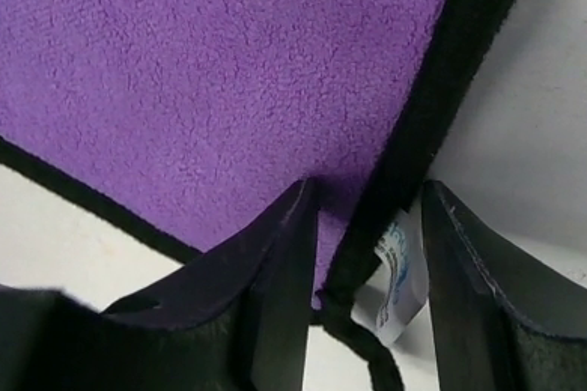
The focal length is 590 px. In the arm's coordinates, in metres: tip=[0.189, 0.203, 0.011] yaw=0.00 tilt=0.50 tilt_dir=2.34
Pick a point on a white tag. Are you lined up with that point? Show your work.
White tag: pixel (398, 248)
Going straight down, the gripper lands at: (369, 194)
Gap right in the image ≈ 0.008 m
Gap up in the image ≈ -0.014 m
Image right, in the arm's axes = (cos(yaw), sin(yaw)) = (cos(0.00), sin(0.00)) = (1.000, 0.000)
Image up, in the arm's axes = (-sin(yaw), cos(yaw)) = (0.000, 1.000)
Move = gap right * image right + gap up * image up = 0.008 * (1.000, 0.000) + (-0.014) * (0.000, 1.000) = (0.008, -0.014) m
New position = tip + move = (0.189, 0.203) + (0.008, -0.014) = (0.197, 0.189) m
Distance to move = sqrt(0.008^2 + (-0.014)^2) = 0.016 m
Lined up (within 0.02 m)? 0.016 < 0.02, so yes
